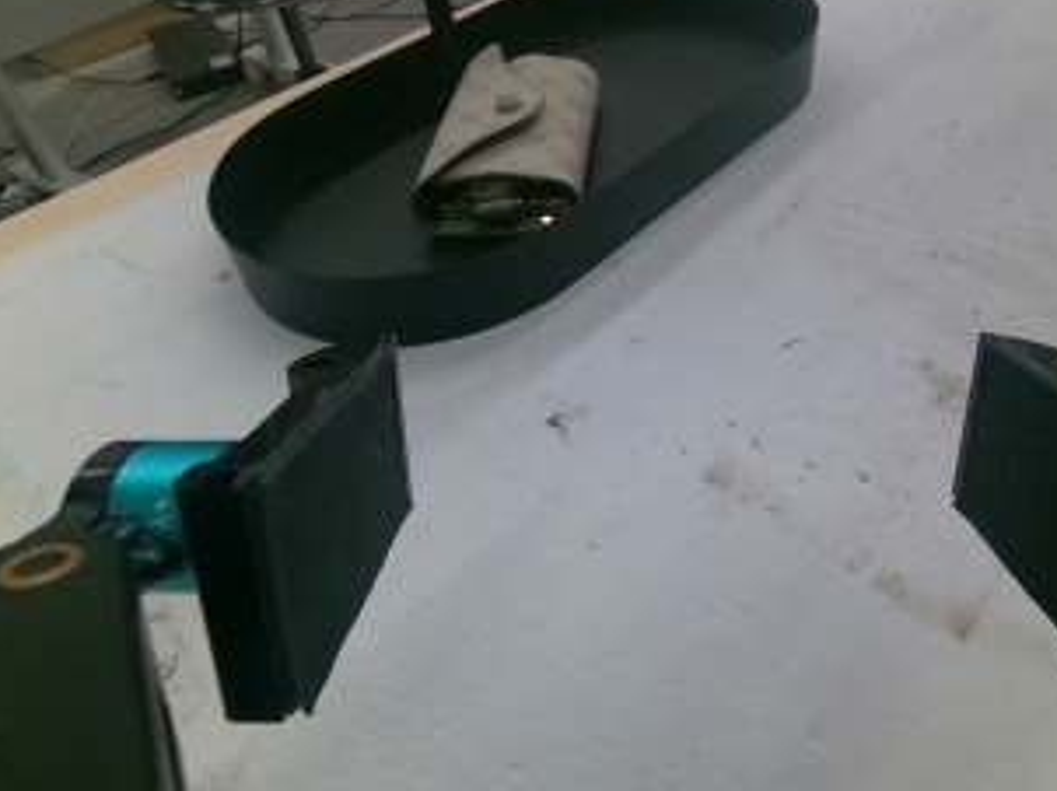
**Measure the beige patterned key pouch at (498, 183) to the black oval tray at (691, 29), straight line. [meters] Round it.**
About 0.19 m, straight-line.

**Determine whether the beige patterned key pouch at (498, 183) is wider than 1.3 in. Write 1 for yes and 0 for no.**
1

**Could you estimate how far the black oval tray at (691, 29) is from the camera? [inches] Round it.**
Approximately 16 in.

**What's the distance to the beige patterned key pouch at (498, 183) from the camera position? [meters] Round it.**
Somewhere near 0.28 m.

